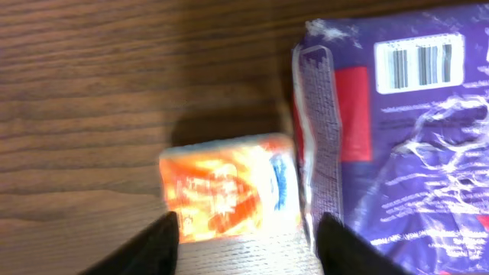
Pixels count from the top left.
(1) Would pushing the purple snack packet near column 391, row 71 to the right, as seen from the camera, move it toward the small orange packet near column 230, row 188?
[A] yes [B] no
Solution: B
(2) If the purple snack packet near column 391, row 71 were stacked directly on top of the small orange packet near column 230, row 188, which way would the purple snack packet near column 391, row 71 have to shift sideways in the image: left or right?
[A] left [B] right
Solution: A
